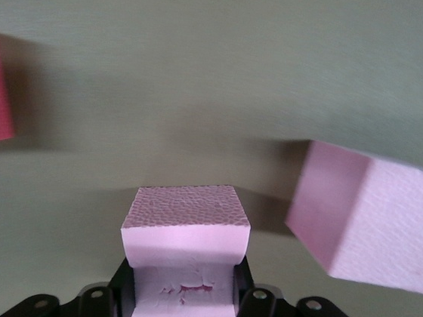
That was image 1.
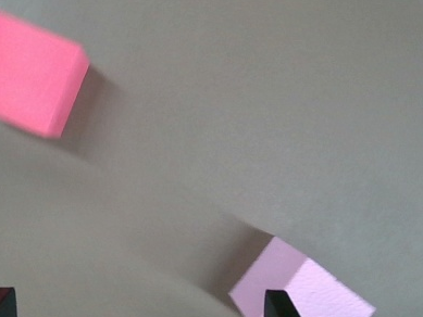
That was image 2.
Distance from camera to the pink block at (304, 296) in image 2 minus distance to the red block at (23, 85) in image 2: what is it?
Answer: around 0.040 m
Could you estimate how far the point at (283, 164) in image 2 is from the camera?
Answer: around 0.342 m
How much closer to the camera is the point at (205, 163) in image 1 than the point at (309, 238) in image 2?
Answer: 0.163 m
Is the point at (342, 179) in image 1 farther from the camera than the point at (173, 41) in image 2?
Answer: no
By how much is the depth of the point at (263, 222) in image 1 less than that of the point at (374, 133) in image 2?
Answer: 0.157 m
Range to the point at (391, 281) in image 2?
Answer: around 0.365 m
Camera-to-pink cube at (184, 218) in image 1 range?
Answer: around 0.141 m
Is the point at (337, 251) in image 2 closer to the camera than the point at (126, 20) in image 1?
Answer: no
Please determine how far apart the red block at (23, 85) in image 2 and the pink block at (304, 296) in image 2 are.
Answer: around 0.226 m
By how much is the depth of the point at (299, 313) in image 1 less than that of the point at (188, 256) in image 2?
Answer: 0.227 m
